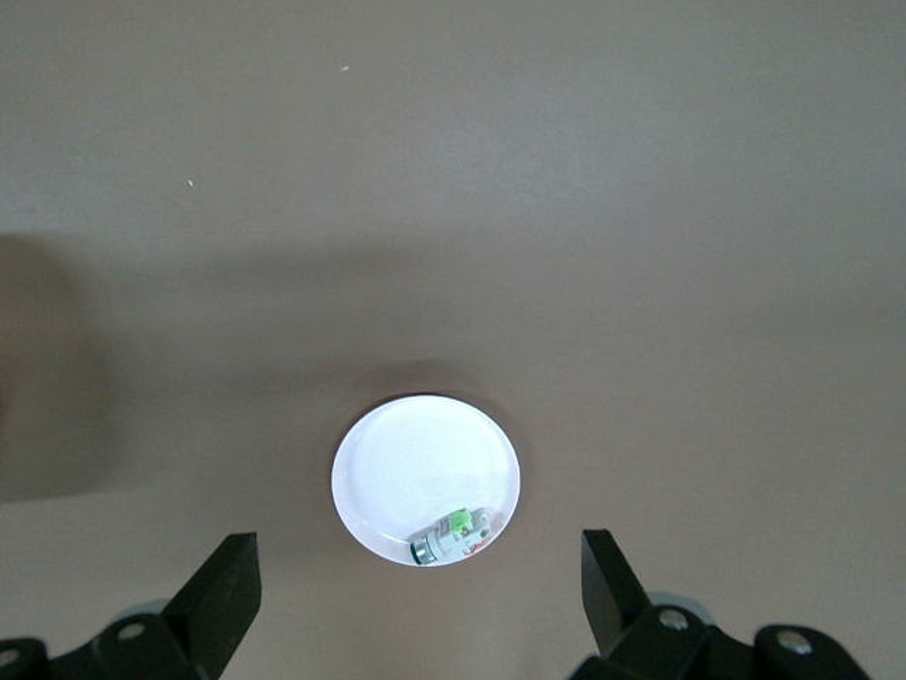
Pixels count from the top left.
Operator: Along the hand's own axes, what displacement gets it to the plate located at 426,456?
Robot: 15 mm to the left, 98 mm down and 373 mm forward
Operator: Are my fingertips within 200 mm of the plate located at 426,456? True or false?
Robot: false
